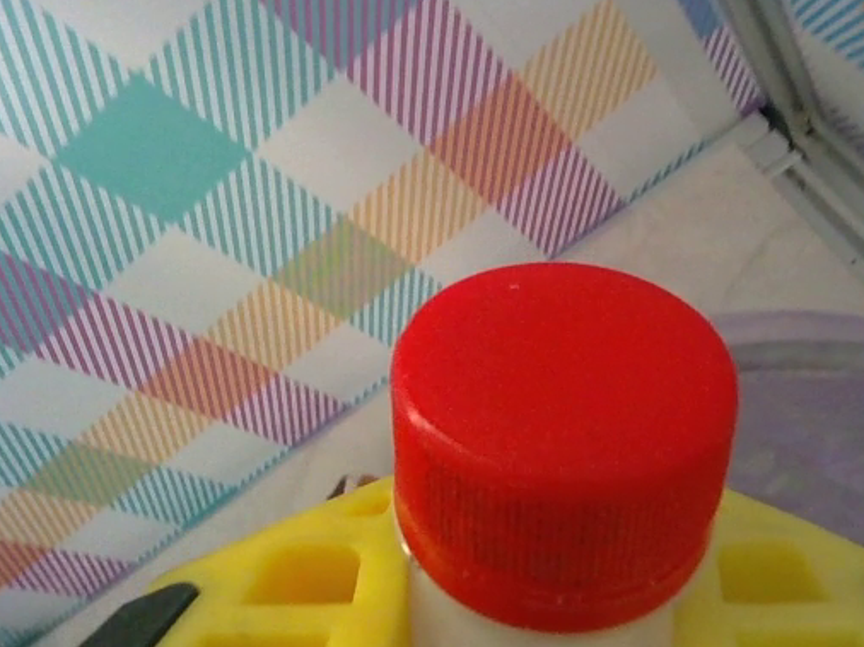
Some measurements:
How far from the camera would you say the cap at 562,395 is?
approximately 2.2 in
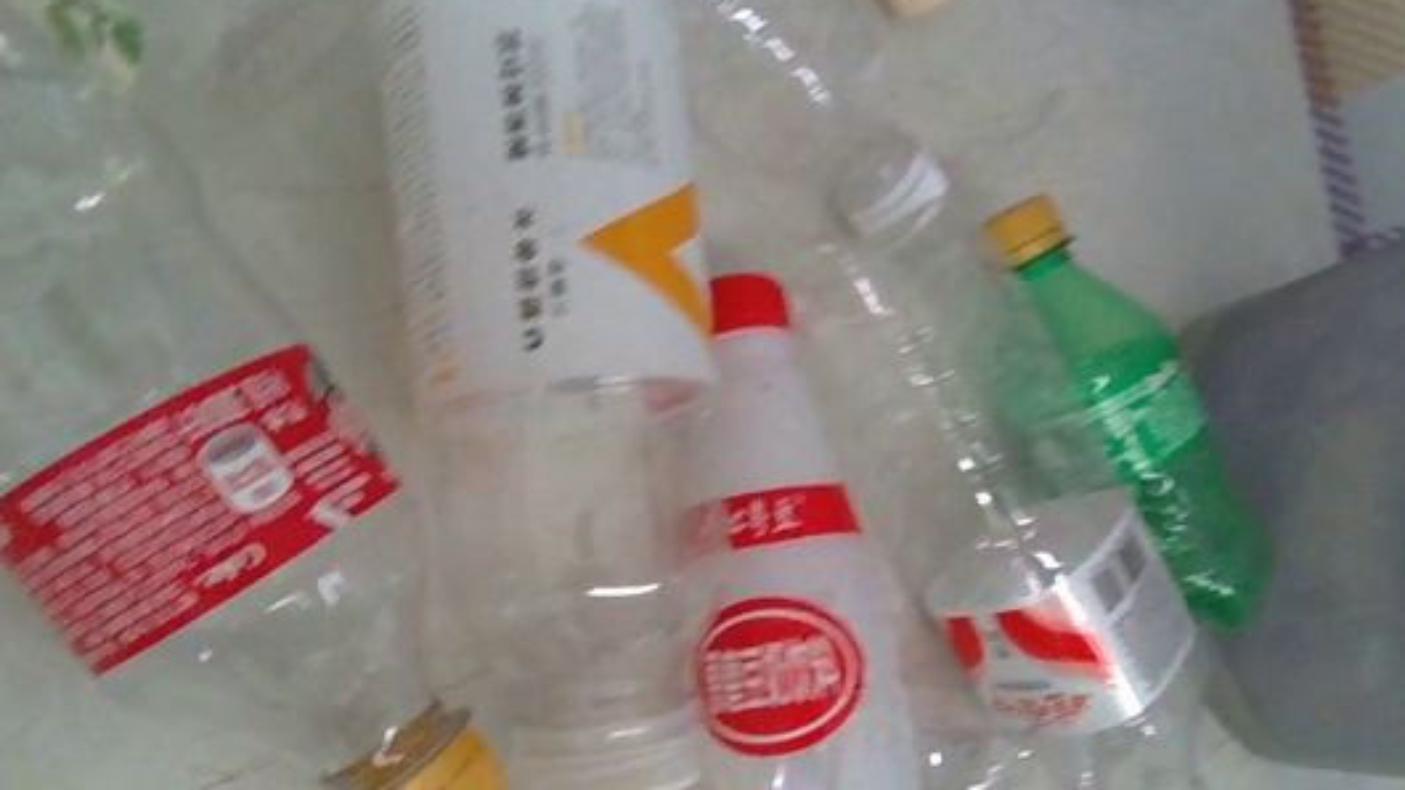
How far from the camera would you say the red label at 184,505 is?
approximately 6.3 in
